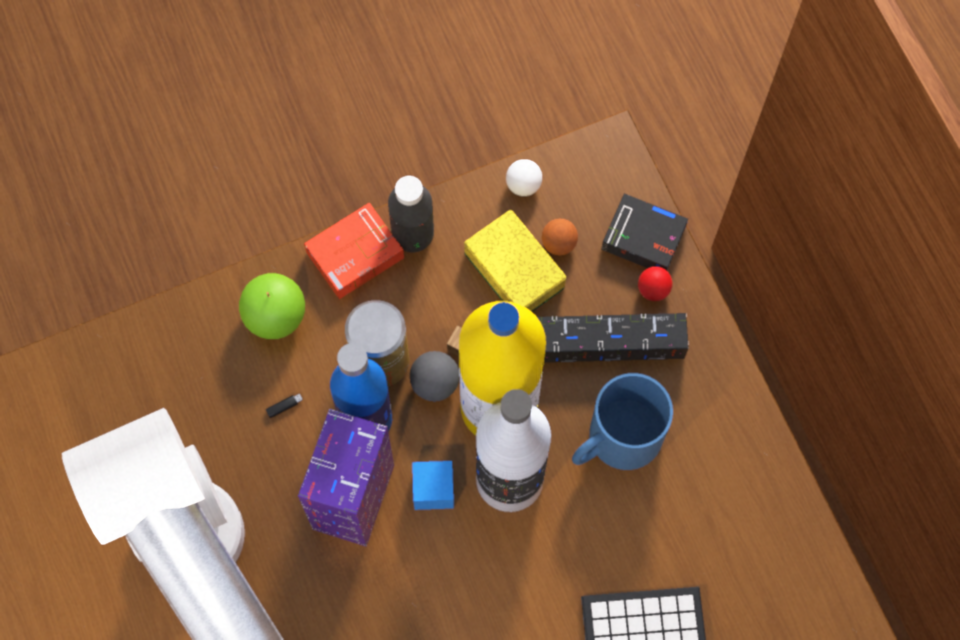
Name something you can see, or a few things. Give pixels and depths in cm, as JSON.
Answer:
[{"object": "ball", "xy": [559, 237], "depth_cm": 193.6}, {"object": "sponge", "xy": [514, 263], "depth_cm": 193.1}]

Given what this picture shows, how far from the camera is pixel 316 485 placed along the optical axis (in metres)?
1.71

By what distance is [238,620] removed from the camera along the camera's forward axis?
147.9cm

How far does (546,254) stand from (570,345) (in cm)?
11.5

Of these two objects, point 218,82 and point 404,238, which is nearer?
point 404,238

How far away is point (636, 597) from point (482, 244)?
1.442 ft

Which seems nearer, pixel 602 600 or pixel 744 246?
pixel 602 600

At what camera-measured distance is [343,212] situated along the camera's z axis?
9.048 ft

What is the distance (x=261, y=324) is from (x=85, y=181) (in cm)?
100.7

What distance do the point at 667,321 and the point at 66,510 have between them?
2.325 feet

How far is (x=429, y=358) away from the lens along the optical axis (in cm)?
187.5

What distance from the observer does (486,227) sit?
6.384ft

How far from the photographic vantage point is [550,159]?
2013 millimetres

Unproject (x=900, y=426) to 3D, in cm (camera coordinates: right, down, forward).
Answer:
(55.9, 14.1, 222.2)

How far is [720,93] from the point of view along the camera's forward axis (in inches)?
111.49

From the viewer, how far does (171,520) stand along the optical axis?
4.746 feet

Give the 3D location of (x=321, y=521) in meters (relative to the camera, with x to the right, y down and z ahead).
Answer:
(-0.171, 0.217, 1.801)

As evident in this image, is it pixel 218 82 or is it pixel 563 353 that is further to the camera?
pixel 218 82
